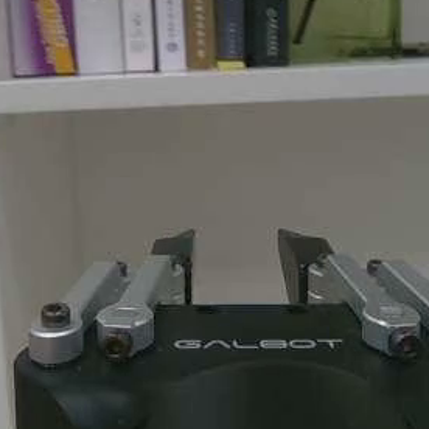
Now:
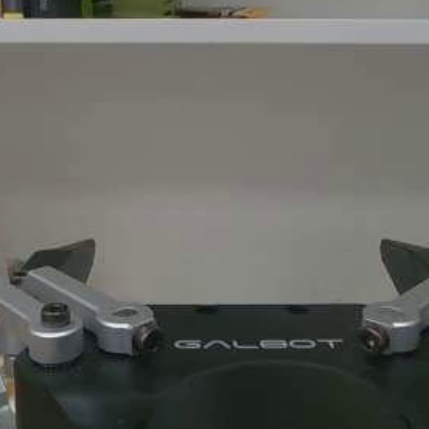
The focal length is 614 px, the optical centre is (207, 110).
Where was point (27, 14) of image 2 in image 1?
[249, 62]
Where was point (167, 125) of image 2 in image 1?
[332, 183]
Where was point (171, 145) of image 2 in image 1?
[338, 206]
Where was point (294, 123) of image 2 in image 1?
out of view
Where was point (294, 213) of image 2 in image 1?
out of view
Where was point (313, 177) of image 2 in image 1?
out of view
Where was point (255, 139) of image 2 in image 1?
out of view
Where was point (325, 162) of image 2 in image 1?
out of view
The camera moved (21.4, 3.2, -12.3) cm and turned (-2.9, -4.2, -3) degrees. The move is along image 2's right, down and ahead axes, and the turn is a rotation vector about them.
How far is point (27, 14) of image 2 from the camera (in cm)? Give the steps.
In image 1: (249, 62)
Lens distortion: small
Corrected for the turn = (249, 62) rotated by (2.9, 4.2, 3) degrees = (298, 34)
Parallax in x = 298 - 27 = 271 px
Pixels from centre = 298 - 207 = 91 px
Depth = (focal length * move right - pixels from centre * move ahead) / parallax = (614 * 21.4 - 91 * (-12.3)) / 271 = (13139.6 - (-1119.3)) / 271 = 14258.9 / 271 = 52.6 cm
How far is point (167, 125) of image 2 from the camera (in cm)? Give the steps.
In image 1: (332, 183)
Lens distortion: small
Corrected for the turn = (332, 183) rotated by (2.9, 4.2, 3) degrees = (376, 160)
Parallax in x = 376 - 167 = 209 px
Pixels from centre = 376 - 207 = 169 px
Depth = (focal length * move right - pixels from centre * move ahead) / parallax = (614 * 21.4 - 169 * (-12.3)) / 209 = (13139.6 - (-2078.7)) / 209 = 15218.3 / 209 = 72.8 cm
